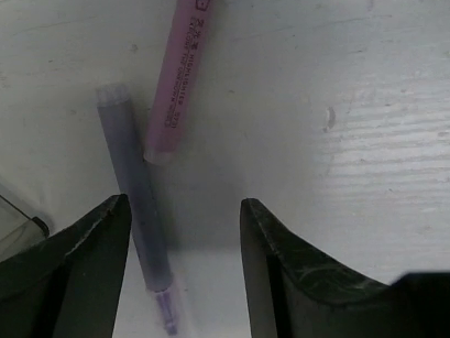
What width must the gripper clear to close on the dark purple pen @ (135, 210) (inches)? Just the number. 0.4
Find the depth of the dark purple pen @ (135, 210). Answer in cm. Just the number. 16.2
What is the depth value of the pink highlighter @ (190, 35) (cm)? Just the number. 13.5
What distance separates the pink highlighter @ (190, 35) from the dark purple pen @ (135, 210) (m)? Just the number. 0.067
